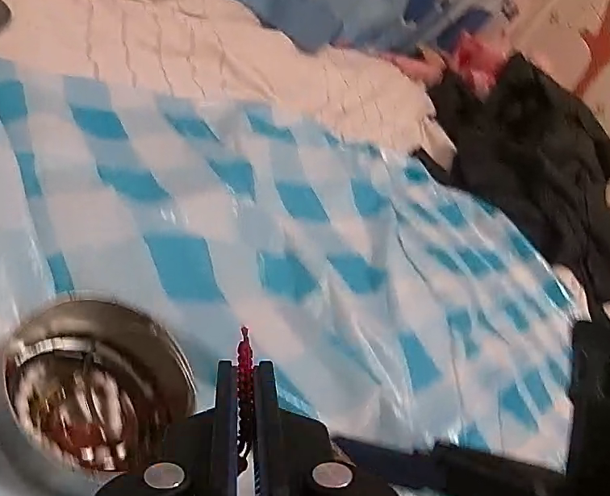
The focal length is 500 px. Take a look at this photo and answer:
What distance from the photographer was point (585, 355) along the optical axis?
0.195 metres

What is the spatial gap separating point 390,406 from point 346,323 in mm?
100

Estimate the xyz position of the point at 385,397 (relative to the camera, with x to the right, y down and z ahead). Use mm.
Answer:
(56, 101, 327)

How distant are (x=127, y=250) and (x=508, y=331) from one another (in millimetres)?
516

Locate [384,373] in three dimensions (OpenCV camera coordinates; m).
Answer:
(0.067, 0.102, 0.397)

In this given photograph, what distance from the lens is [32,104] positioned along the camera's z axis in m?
0.383

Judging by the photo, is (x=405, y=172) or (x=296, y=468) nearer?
(x=296, y=468)

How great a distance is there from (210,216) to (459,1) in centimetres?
128.6

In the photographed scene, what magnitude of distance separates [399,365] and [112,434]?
0.841ft

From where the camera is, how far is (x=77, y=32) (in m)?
0.557

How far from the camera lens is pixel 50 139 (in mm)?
365

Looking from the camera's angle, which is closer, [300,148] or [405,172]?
[300,148]

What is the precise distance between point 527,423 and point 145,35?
2.270 feet

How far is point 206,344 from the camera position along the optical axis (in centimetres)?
29.6

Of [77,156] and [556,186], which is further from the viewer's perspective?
[556,186]

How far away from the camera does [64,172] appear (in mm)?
346

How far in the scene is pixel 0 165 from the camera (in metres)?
0.265

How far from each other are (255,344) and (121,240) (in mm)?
114

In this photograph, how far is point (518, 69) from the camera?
3.573 feet

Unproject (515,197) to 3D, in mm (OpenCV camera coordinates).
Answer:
(424, -100, 932)

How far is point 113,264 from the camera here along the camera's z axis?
29.8 centimetres

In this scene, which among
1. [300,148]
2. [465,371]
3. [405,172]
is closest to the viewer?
[465,371]

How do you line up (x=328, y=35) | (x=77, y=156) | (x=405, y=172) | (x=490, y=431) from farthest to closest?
(x=328, y=35)
(x=405, y=172)
(x=490, y=431)
(x=77, y=156)
